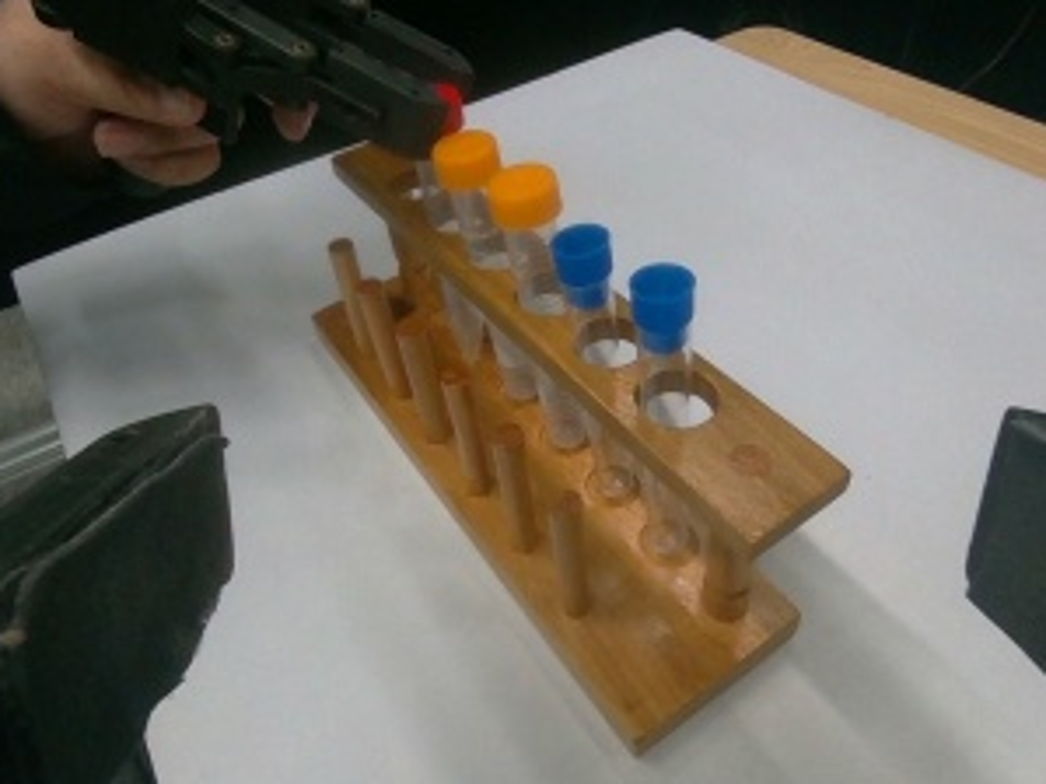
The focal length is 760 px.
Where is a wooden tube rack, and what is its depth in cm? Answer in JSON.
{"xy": [659, 628], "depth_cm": 23.8}
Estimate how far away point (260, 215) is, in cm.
45.9
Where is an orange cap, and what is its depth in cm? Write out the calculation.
Location: (523, 190)
Edges: (490, 202), (559, 189)
Span in pixels = √((559 - 490)² + (202 - 189)²) = 70 px
Actual span ≈ 2.0 cm
Distance from the camera = focal length · actual span / span in pixels = 760 · 2.0 / 70 = 21.7 cm
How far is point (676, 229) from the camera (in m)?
0.41
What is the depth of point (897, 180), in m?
0.43
